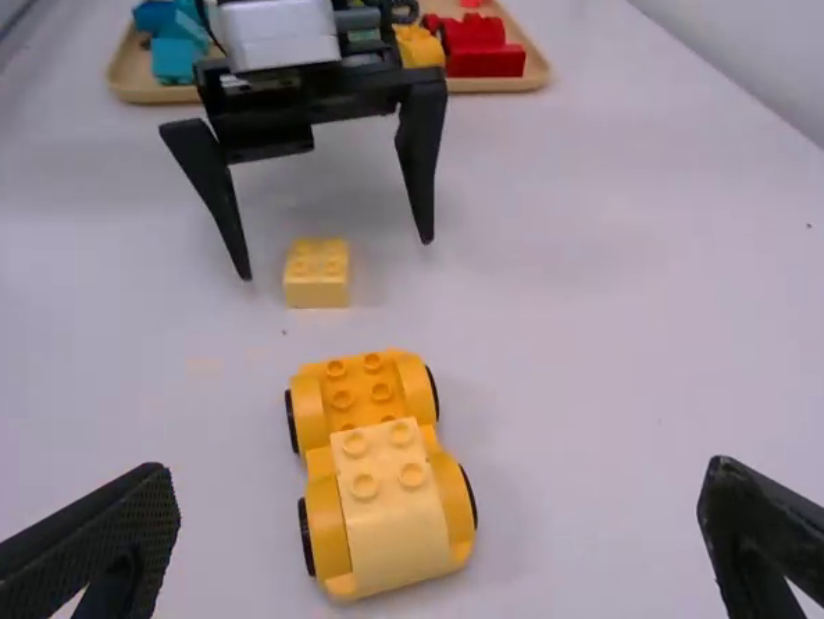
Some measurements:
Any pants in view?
No
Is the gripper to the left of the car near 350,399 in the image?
No
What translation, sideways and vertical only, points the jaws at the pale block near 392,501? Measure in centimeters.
Left: 1.4 centimetres / down: 6.6 centimetres
